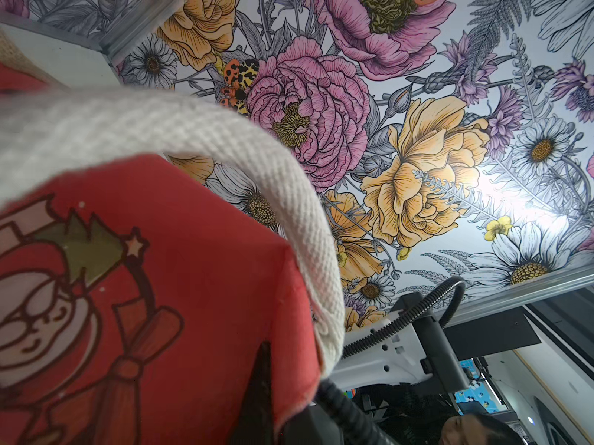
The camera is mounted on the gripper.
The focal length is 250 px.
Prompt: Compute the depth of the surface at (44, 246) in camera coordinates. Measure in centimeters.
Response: approx. 9.2 cm

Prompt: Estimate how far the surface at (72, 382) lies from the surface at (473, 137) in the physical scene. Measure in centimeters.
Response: approx. 78.9 cm

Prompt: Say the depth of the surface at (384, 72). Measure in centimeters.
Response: approx. 59.3 cm

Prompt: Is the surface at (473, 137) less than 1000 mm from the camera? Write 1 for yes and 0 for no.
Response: 1

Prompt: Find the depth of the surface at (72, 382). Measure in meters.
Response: approx. 0.078 m

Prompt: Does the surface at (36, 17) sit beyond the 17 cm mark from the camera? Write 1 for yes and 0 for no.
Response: 1

